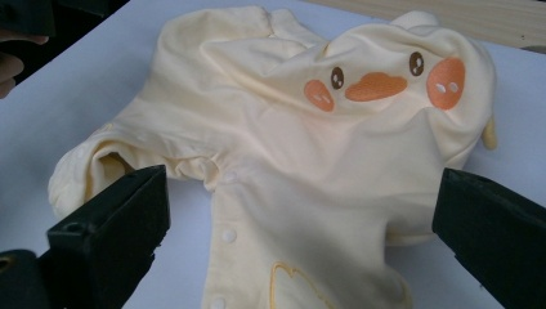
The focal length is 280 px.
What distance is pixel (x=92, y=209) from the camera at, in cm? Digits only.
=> 6.4
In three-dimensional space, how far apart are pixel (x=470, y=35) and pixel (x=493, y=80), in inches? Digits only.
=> 6.2
